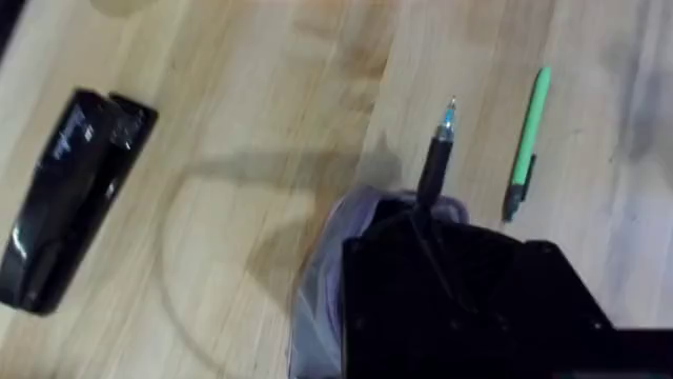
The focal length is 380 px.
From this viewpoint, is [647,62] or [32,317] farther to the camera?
[647,62]

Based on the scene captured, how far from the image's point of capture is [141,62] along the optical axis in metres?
0.33

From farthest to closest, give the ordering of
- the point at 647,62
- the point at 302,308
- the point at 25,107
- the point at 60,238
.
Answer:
the point at 647,62 > the point at 25,107 > the point at 60,238 > the point at 302,308

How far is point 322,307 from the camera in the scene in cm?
23.7

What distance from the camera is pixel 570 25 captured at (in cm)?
35.7

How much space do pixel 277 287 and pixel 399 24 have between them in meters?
0.26

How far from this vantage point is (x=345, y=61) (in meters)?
0.34

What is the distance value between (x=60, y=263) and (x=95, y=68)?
16.4 cm

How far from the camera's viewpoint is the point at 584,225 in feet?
1.09

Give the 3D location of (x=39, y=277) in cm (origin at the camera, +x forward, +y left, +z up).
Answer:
(27.8, 21.4, -6.1)

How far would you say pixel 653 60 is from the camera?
0.36 meters

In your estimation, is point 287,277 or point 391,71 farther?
point 391,71

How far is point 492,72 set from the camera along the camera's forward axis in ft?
1.14

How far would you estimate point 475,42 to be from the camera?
0.35 m

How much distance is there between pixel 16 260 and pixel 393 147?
0.29m

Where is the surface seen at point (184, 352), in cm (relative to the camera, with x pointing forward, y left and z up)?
(30.5, 11.8, -12.6)

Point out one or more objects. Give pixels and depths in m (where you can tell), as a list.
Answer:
- dark pen (435, 166)
- black stapler (68, 200): 0.272 m

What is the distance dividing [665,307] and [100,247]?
47.7 centimetres
